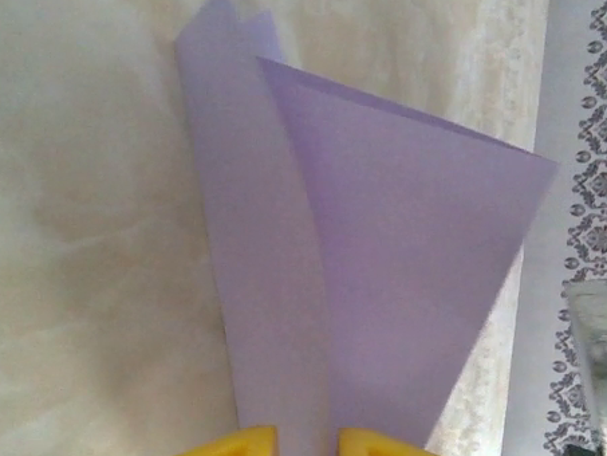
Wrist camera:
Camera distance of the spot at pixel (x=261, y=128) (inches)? ~3.9 in.
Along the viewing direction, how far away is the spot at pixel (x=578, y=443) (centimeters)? ~57.5 cm.
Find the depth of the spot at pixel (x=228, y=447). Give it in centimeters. ~8.0 cm.
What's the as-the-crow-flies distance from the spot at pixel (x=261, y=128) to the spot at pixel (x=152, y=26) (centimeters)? ~2.9 cm.
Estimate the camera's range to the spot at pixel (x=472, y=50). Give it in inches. ~11.9 in.
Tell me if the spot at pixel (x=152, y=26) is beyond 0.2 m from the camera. No.
